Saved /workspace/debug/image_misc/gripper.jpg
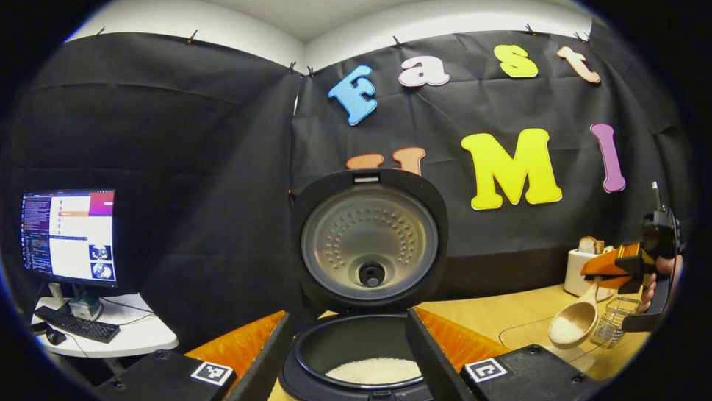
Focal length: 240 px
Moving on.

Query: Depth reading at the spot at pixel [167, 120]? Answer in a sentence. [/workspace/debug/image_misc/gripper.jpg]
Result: I'd estimate 60.0 cm.
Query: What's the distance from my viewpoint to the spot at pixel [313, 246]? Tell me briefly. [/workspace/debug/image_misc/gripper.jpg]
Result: 32.8 cm or so.
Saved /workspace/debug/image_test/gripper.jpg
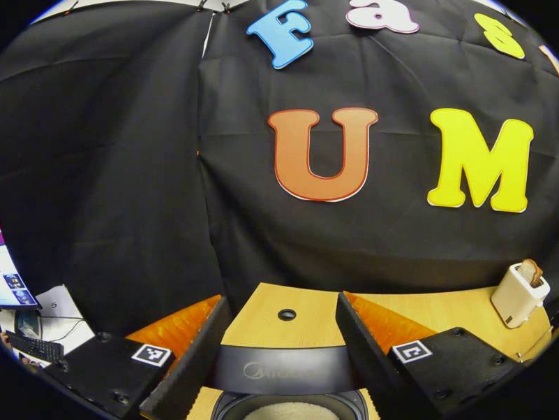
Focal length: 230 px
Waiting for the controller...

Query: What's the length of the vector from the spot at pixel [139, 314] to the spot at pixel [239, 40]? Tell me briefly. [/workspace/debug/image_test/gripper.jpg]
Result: Best guess: 131.2 cm.
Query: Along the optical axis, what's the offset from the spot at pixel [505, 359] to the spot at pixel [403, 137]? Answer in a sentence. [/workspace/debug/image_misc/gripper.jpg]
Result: The spot at pixel [403, 137] is farther by 82.8 cm.
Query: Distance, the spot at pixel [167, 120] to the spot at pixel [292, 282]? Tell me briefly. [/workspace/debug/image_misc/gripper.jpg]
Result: approx 93.8 cm
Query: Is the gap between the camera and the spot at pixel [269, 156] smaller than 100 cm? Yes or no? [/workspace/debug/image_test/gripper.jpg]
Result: Yes
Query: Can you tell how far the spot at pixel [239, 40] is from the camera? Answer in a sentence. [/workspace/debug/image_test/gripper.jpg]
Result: The spot at pixel [239, 40] sits about 61.7 cm away.
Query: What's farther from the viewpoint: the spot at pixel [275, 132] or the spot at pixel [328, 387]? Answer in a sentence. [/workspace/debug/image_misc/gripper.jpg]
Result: The spot at pixel [275, 132] is the farther one.
